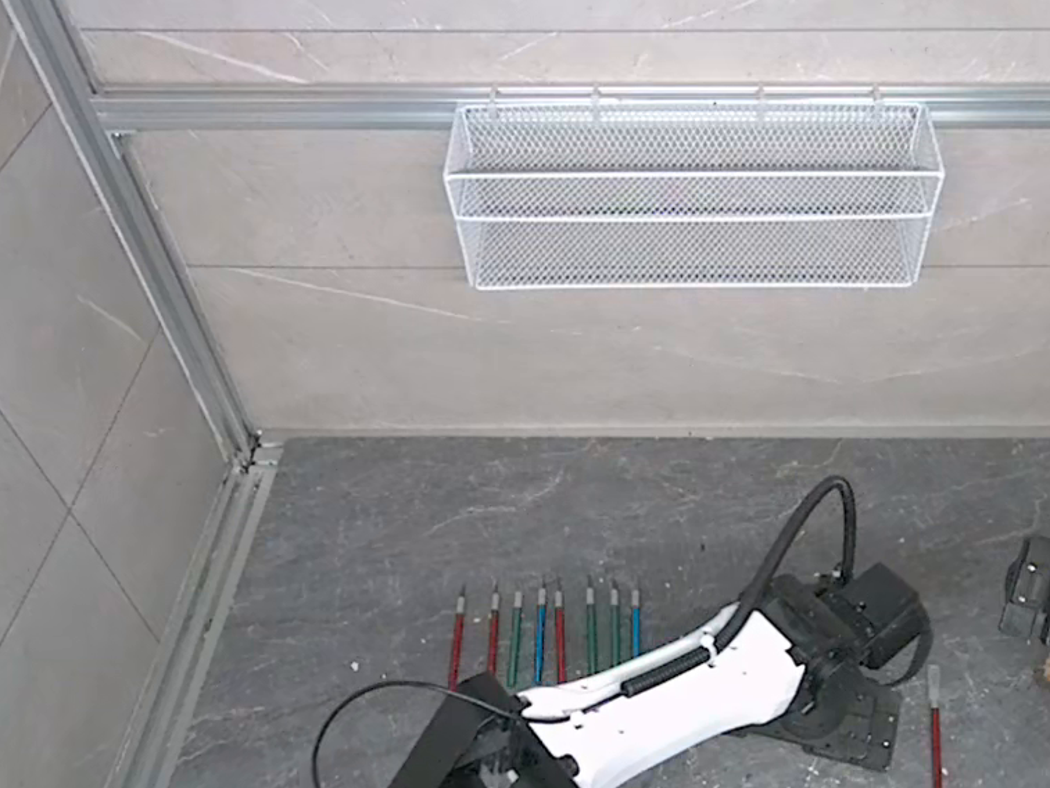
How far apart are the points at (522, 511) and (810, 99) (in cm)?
53.6
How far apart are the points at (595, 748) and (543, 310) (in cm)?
71.0
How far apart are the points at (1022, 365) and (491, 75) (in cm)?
67.5
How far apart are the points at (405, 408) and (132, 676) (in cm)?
42.6
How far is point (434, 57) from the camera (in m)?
0.91
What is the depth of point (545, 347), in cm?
117.6
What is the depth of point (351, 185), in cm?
101.0
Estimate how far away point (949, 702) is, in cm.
100.5
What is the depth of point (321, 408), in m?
1.24
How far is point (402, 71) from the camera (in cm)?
92.2
